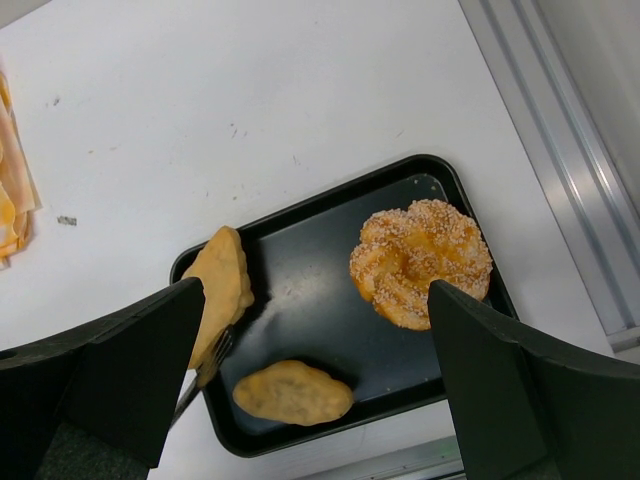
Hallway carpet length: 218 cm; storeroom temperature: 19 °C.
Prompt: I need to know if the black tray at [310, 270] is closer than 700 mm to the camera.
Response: Yes.

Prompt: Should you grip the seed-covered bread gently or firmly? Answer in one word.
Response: Gently

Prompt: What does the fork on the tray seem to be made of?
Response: The fork seems to be made of metal.

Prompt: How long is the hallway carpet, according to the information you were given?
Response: The hallway carpet is 218 cm long.

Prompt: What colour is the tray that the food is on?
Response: Black

